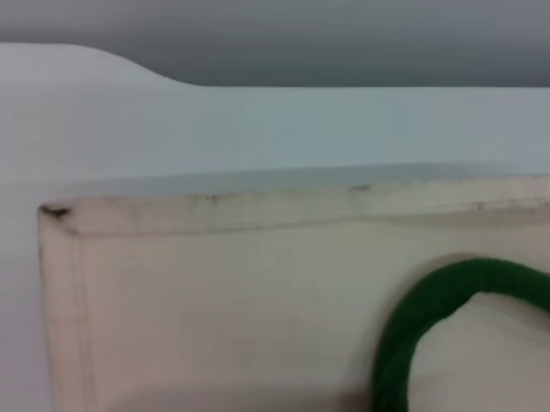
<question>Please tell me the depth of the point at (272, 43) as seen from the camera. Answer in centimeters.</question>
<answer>About 28.8 centimeters.</answer>
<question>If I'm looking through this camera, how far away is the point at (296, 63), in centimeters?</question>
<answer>About 30.7 centimeters.</answer>
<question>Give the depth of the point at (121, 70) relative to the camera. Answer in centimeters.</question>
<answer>About 24.0 centimeters.</answer>
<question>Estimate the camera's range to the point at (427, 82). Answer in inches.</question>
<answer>About 13.5 inches.</answer>
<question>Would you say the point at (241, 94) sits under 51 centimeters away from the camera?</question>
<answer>Yes.</answer>
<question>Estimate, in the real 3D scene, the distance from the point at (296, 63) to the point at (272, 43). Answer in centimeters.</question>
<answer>About 2.4 centimeters.</answer>
